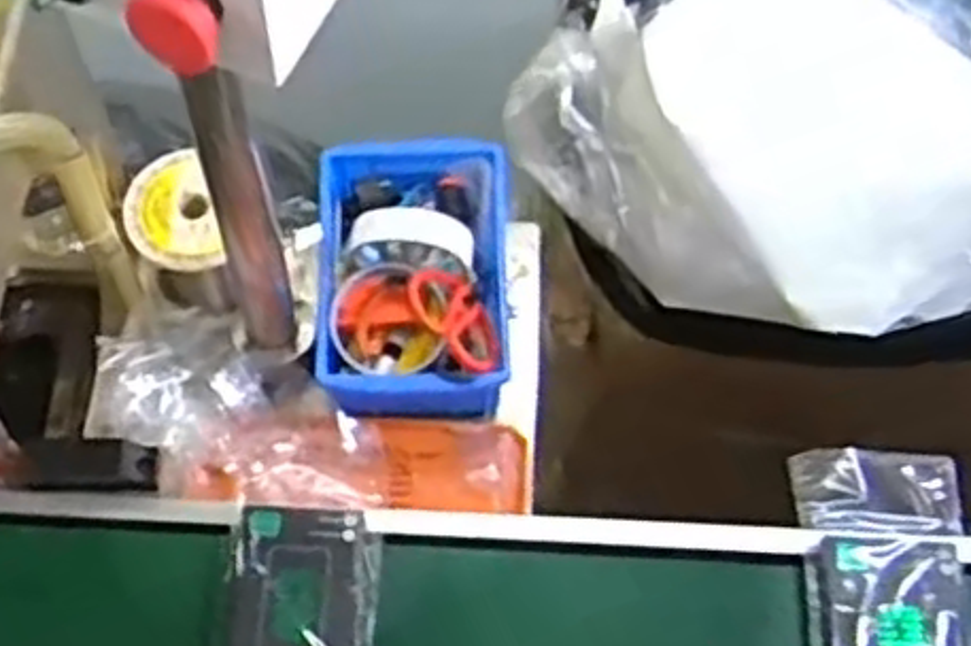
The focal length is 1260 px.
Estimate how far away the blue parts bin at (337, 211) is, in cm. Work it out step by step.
Edges: (413, 140), (413, 418)
Physical size ≈ 20.2 cm
Apparent size = 418 − 140 = 278 px
Depth = focal length × physical size / apparent size = 1260 × 20.2 / 278 = 91.6 cm
